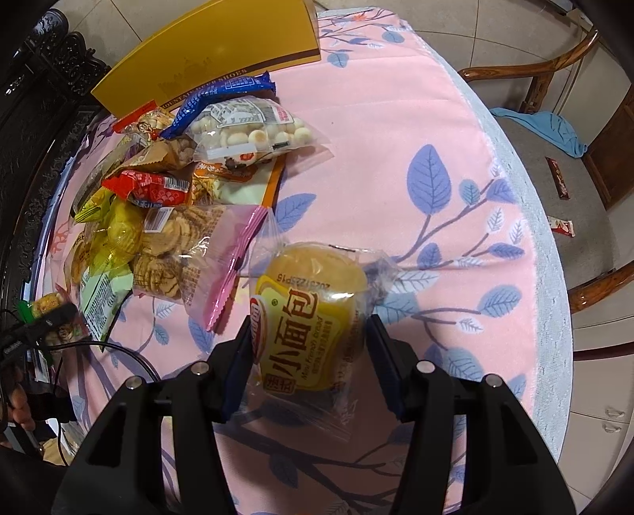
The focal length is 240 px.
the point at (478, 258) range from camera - 11.6 centimeters
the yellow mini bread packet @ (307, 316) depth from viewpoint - 9.2 centimeters
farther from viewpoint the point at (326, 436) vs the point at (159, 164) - the point at (159, 164)
